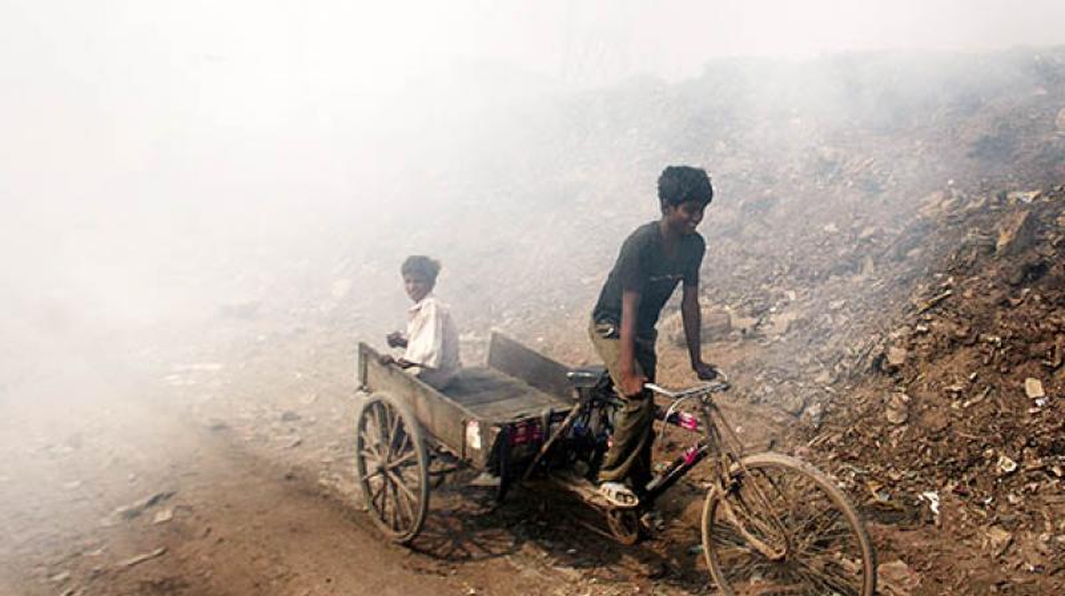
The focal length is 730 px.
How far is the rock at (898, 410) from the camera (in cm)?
526.6
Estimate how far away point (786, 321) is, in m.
7.428
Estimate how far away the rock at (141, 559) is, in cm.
469.5
